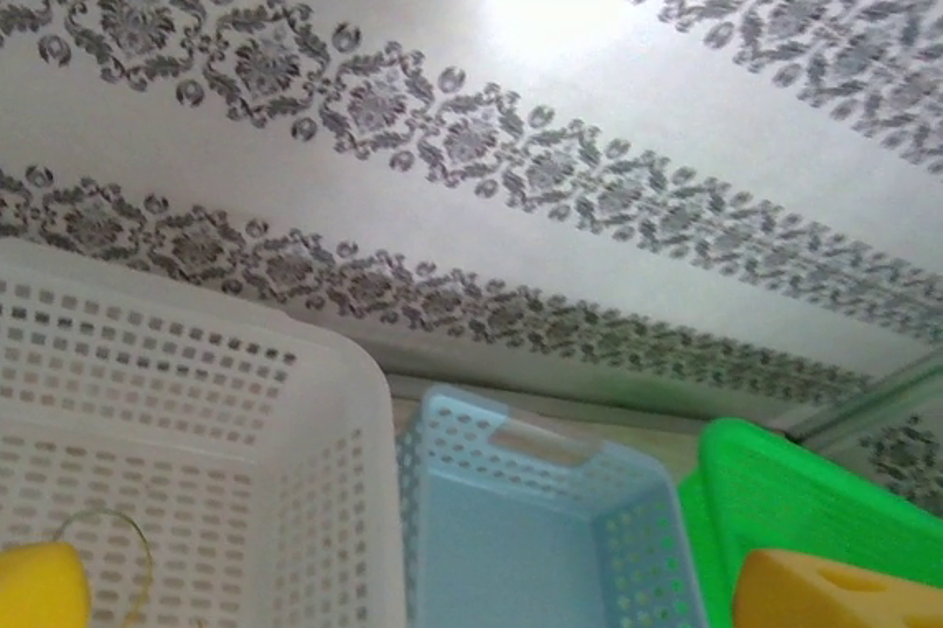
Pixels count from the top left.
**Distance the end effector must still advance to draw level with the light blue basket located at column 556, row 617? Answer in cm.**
25.5cm

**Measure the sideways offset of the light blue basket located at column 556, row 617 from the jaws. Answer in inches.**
right 4.1in

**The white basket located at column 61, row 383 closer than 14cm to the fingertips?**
no

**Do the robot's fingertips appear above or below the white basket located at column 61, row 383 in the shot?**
below

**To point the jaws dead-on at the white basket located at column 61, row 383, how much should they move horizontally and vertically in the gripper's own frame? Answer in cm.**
left 18.7cm / down 10.0cm

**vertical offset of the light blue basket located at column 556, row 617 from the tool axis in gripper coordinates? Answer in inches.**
down 11.8in

